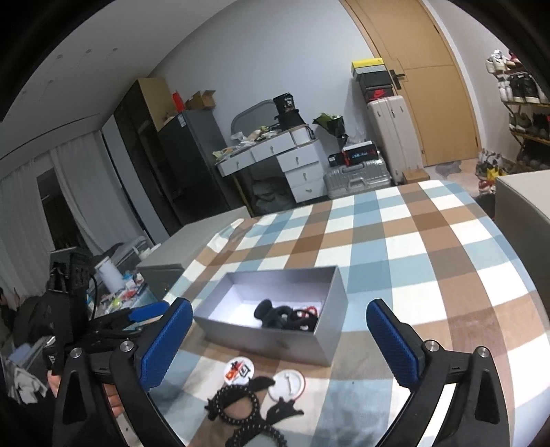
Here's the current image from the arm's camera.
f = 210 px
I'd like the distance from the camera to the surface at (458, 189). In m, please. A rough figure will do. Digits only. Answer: 0.36
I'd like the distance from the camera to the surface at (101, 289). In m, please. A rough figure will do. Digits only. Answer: 1.01
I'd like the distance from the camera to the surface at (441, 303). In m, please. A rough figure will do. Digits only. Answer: 0.18
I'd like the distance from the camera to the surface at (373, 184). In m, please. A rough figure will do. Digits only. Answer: 1.34
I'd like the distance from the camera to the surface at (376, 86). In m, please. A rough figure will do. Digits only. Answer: 1.20
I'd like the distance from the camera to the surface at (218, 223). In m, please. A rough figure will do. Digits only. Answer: 0.72
